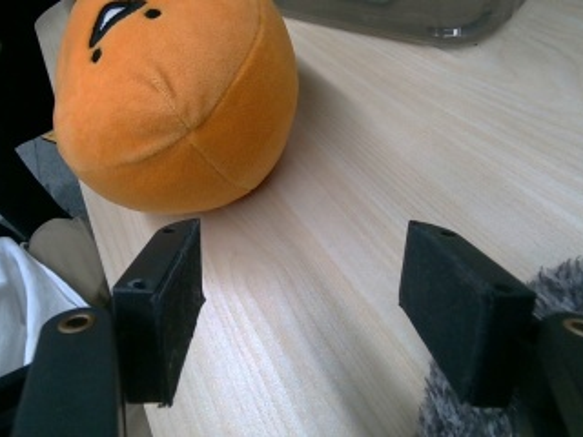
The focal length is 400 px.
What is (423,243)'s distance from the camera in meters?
0.095

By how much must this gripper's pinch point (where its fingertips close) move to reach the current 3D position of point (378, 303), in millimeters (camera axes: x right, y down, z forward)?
(34, 26, 52)

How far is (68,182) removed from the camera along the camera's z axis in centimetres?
137.7

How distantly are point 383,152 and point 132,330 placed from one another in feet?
0.537

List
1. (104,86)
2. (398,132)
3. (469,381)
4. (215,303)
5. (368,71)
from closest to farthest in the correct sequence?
1. (469,381)
2. (104,86)
3. (215,303)
4. (398,132)
5. (368,71)

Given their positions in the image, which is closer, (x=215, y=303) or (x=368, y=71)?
(x=215, y=303)

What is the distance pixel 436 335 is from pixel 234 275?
0.387 feet

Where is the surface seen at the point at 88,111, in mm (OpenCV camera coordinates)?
(-78, -41, 145)

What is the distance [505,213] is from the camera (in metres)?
0.169

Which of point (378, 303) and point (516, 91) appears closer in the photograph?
point (378, 303)

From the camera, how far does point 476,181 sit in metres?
0.180

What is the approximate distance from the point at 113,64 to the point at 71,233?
278 millimetres

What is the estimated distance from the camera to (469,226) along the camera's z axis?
17.1 centimetres

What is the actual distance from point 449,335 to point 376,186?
0.386 ft

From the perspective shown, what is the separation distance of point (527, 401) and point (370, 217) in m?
0.120

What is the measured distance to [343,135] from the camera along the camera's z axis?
0.217 metres

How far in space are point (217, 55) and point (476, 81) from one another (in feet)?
0.455

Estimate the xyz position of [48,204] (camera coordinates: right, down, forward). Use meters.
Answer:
(-0.305, -0.017, 0.472)

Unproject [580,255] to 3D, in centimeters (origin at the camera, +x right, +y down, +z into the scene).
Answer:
(10.6, 1.4, 15.3)

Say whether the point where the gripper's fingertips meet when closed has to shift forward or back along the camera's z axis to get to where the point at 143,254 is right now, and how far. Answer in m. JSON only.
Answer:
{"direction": "back", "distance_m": 0.030}

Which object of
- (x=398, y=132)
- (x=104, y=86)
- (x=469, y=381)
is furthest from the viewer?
(x=398, y=132)

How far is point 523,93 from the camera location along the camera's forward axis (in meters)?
0.197

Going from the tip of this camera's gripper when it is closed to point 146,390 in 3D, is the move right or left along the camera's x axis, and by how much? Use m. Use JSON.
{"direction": "left", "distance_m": 0.027}

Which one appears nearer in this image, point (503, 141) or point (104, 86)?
point (104, 86)

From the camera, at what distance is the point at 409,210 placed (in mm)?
182

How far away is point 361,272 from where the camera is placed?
174 millimetres

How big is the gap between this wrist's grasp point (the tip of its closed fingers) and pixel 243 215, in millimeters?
100
